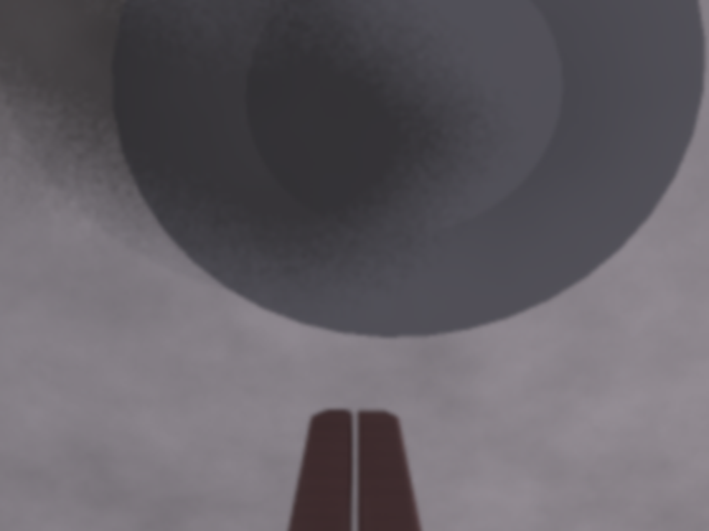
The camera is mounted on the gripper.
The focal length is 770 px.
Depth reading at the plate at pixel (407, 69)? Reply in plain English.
About 8.6 inches.
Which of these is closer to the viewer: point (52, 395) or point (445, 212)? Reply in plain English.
Point (445, 212) is the nearer one.
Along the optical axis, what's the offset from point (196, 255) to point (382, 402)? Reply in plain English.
2.5 inches.
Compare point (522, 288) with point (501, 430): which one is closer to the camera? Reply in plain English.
That's point (522, 288).
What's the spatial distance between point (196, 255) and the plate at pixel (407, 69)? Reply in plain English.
I'd say 3.5 inches.
